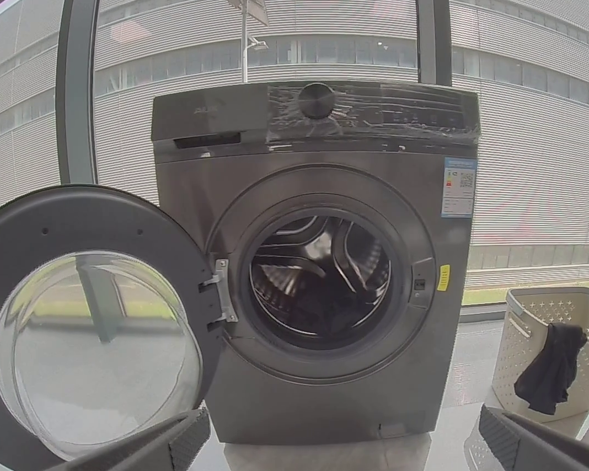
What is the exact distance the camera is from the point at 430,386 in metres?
0.572

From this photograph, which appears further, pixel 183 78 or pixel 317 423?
pixel 183 78

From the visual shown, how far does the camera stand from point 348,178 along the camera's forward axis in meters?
0.489

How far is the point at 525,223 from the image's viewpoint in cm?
108.2

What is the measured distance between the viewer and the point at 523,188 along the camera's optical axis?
1.044 meters

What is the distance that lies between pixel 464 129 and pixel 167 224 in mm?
519

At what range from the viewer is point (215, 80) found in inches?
42.38

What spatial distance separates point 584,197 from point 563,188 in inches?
7.18

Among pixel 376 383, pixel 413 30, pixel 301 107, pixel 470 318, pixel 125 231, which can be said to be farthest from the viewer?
pixel 470 318

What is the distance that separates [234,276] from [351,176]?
284mm

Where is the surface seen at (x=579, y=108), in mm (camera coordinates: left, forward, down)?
(-1325, 923, -673)

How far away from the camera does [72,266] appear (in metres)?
0.327

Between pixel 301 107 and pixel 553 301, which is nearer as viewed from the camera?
pixel 301 107

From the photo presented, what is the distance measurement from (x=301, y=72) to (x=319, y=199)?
30.49 inches

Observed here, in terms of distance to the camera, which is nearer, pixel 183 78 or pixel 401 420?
pixel 401 420

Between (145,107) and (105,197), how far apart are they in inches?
38.80

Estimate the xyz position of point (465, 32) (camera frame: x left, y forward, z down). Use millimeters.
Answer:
(-648, 906, -847)

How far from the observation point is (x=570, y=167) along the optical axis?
0.996m

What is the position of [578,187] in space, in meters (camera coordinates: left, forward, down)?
(-1.390, 1.015, -0.288)

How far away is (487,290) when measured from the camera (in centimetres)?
118.2

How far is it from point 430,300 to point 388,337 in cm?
11.9

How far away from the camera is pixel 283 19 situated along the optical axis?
3.258ft

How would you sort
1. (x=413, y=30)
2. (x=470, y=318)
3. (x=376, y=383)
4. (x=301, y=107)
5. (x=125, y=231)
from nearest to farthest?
1. (x=125, y=231)
2. (x=301, y=107)
3. (x=376, y=383)
4. (x=413, y=30)
5. (x=470, y=318)
